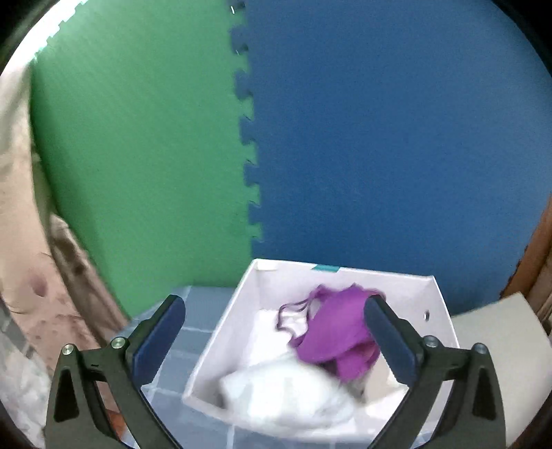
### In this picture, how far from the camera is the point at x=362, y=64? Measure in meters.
~0.212 meters

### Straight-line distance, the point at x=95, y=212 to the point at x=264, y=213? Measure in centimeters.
~44.1 centimeters

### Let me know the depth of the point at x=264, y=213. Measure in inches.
~14.9 inches

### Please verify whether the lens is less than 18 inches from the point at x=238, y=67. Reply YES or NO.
YES

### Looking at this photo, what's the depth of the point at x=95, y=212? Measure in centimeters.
~39.7 centimeters

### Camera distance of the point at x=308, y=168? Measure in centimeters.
~32.2 centimeters

